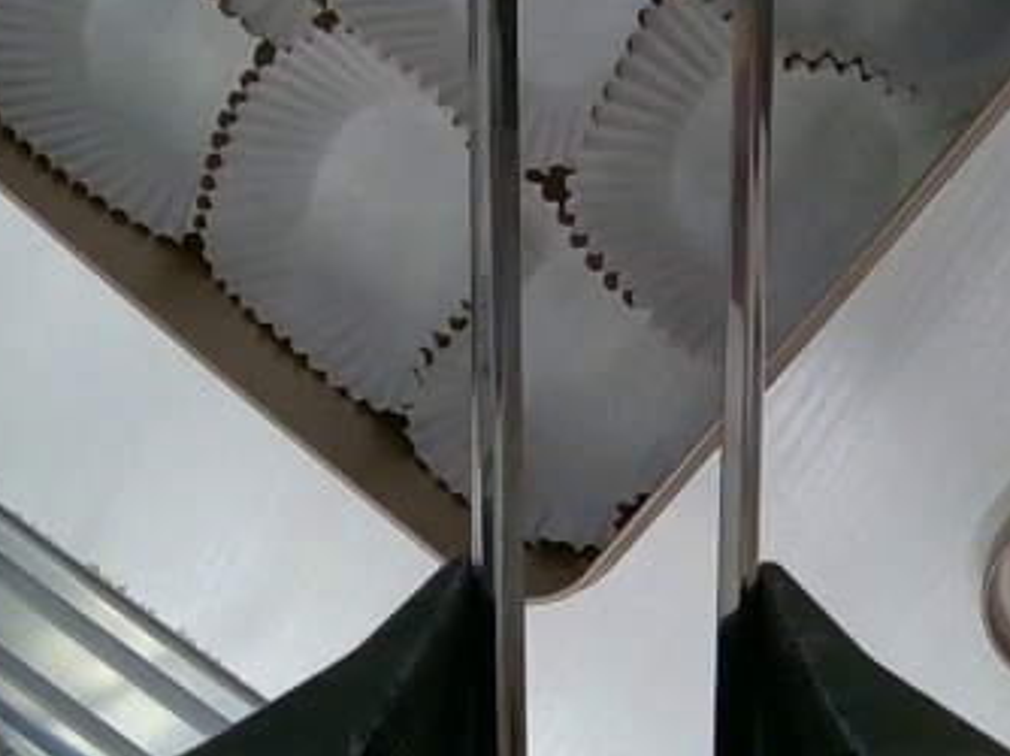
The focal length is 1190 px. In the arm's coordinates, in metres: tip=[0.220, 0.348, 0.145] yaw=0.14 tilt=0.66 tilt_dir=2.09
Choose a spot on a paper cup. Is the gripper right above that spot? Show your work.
Paper cup: pixel (104, 52)
Spot straight below the gripper: (780, 377)
Offset right in the picture ≈ -0.160 m
Offset up in the picture ≈ 0.072 m
Picture right, in the arm's axes = (cos(yaw), sin(yaw)) = (cos(0.14), sin(0.14)) = (0.990, 0.140)
Picture up, in the arm's axes = (-sin(yaw), cos(yaw)) = (-0.140, 0.990)
Move = offset right * picture right + offset up * picture up = -0.160 * (0.990, 0.140) + 0.072 * (-0.140, 0.990) = (-0.168, 0.049) m
New position = tip + move = (0.220, 0.348) + (-0.168, 0.049) = (0.052, 0.397) m
Distance to move = sqrt((-0.168)^2 + 0.049^2) = 0.175 m
Lined up (within 0.02 m)? 0.175 >= 0.02, so no
